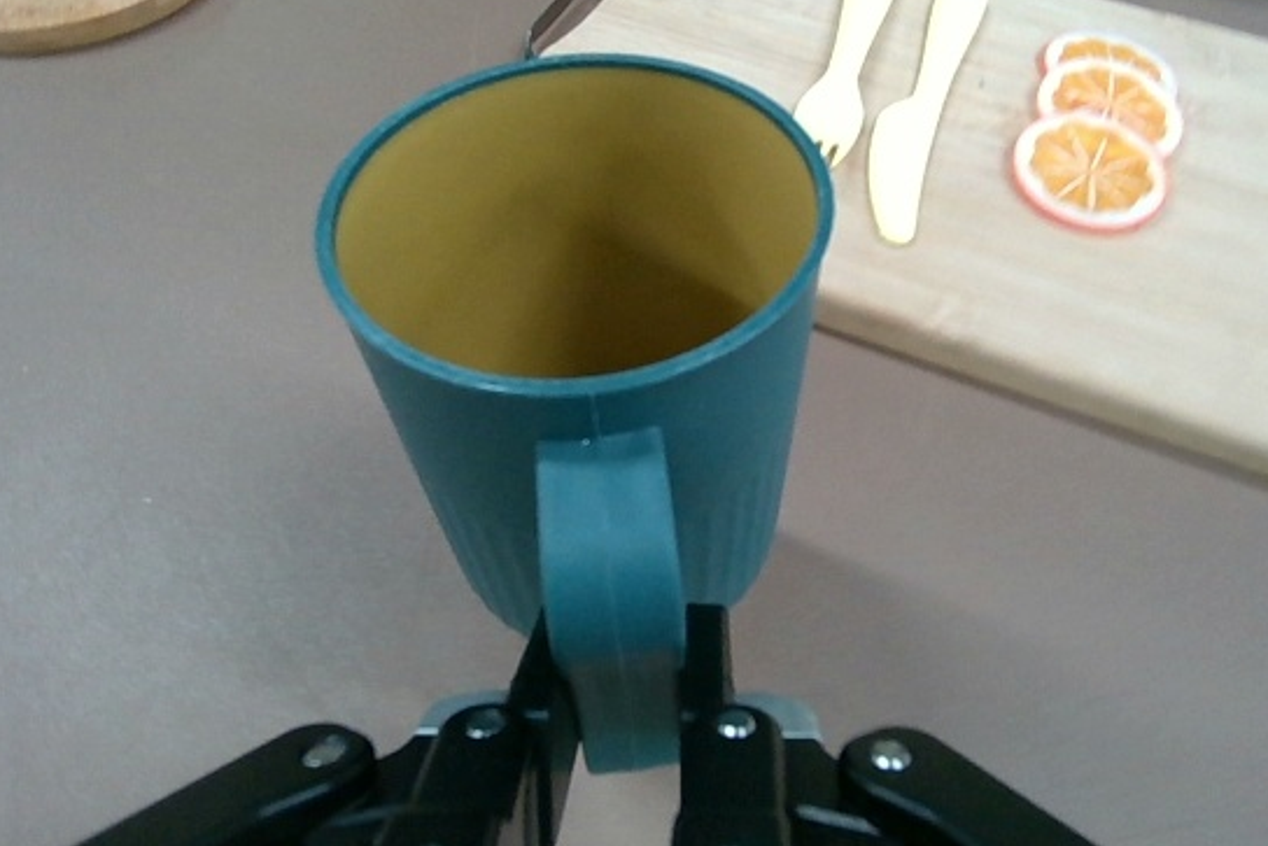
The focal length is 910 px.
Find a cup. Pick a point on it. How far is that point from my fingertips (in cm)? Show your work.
Where the fingertips would meet: at (631, 694), depth ≈ 16.4 cm
Cup: at (574, 243), depth ≈ 19.5 cm
Ahead = object depth − fingertip depth = 19.5 − 16.4 = 3.1 cm
Right of the fingertips ≈ -1.4 cm
Down from the fingertips ≈ -8.6 cm
Distance = √(ahead² + right² + down²) = √(3.1² + (-1.4)² + (-8.6)²) = 9.2 cm
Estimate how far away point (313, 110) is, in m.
0.366
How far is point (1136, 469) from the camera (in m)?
0.285
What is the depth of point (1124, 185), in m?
0.335
